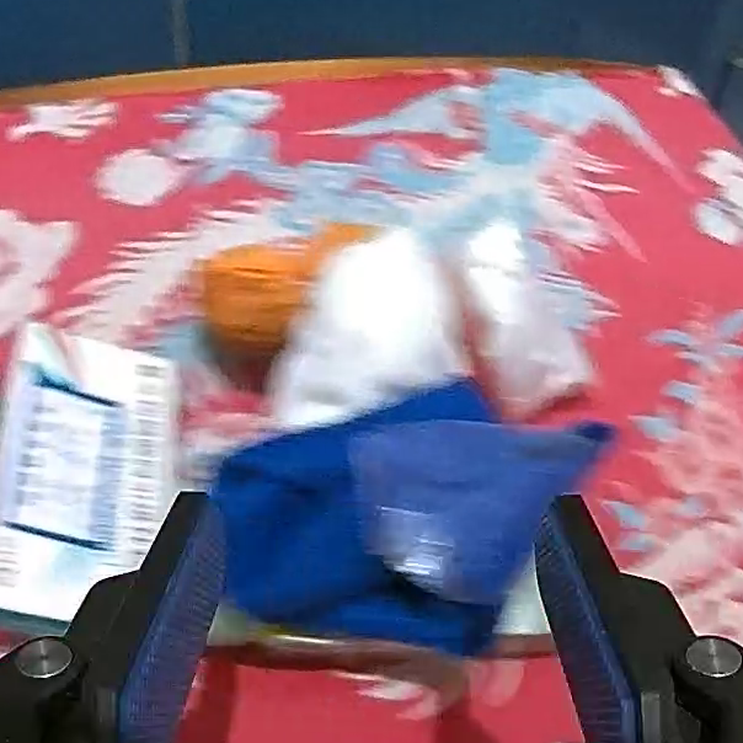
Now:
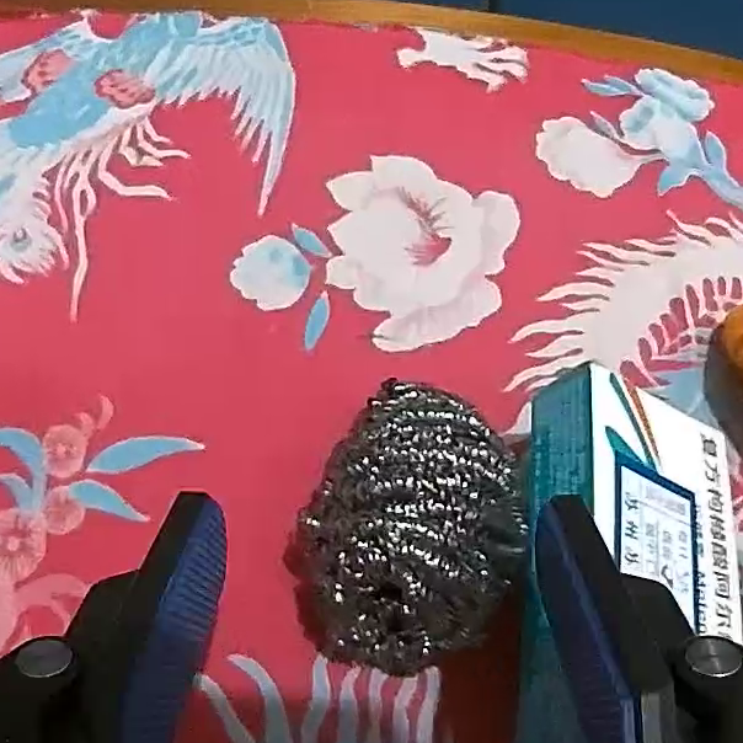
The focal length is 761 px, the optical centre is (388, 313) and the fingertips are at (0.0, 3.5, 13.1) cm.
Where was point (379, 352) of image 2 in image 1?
out of view
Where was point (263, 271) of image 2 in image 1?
out of view
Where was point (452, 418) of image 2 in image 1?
out of view
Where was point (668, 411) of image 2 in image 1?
[109, 349]
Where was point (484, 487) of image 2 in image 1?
out of view
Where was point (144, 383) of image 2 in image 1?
out of view
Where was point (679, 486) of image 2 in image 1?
[101, 398]
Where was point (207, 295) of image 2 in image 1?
out of view
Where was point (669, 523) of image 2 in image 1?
[82, 422]
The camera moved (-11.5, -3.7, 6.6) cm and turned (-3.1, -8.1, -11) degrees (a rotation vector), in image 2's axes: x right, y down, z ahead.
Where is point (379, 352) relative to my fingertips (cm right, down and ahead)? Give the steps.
Match in image 1: out of view, so can't triangulate
Depth by eye ≈ 19.5 cm
Right of the camera = (x - centre x) · depth / focal length = (379 - 388) · 19.5 / 761 = -0.2 cm
Down from the camera = (y - centre y) · depth / focal length = (352 - 313) · 19.5 / 761 = 1.0 cm
From the fingertips = (right, down, depth) - fingertips = (-0.2, 1.0, 19.5) - (0.0, 3.5, 13.1) = (-0.2, -2.5, 6.4) cm
If I closed now, would that point be between the fingertips? no
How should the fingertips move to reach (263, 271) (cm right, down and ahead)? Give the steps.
Match in image 1: out of view, so can't triangulate
Depth by eye ≈ 20.8 cm
Right of the camera = (x - centre x) · depth / focal length = (263 - 388) · 20.8 / 761 = -3.4 cm
Down from the camera = (y - centre y) · depth / focal length = (271 - 313) · 20.8 / 761 = -1.1 cm
From the fingertips = (right, down, depth) - fingertips = (-3.4, -1.1, 20.8) - (0.0, 3.5, 13.1) = (-3.4, -4.6, 7.7) cm
If I closed now, would that point be between the fingertips? no
